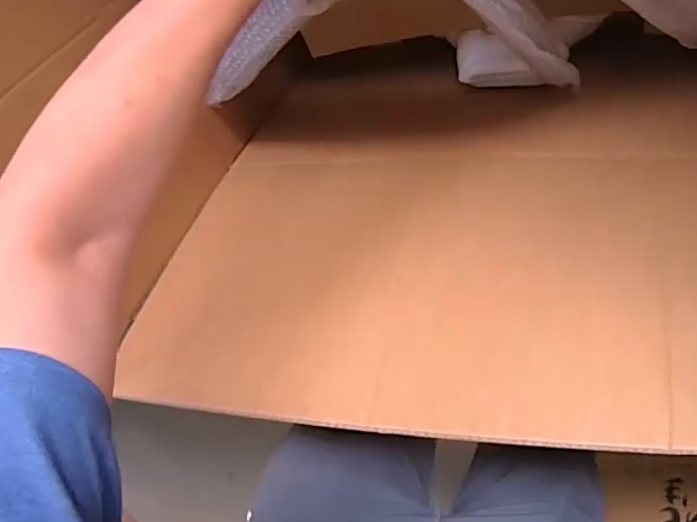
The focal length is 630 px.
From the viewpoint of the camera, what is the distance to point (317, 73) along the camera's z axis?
902 millimetres

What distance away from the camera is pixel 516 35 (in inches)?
21.56

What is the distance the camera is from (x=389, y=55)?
874mm

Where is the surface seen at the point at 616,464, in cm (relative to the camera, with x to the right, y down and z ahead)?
(69.4, 52.9, 147.4)

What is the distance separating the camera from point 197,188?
710mm

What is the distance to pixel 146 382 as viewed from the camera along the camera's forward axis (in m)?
0.53

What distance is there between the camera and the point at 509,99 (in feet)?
2.37

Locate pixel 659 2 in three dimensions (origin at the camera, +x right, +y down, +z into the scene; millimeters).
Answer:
(321, -292, 578)

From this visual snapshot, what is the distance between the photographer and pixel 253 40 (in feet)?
1.89

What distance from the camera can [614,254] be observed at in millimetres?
506

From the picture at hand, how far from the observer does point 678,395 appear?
15.32 inches
